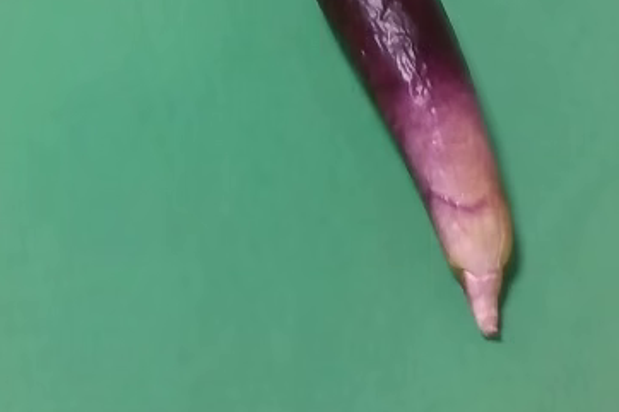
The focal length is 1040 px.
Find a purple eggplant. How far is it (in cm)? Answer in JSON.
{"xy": [378, 2], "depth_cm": 32.7}
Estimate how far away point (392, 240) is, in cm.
33.0
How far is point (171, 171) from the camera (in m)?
0.345
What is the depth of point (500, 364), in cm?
30.6
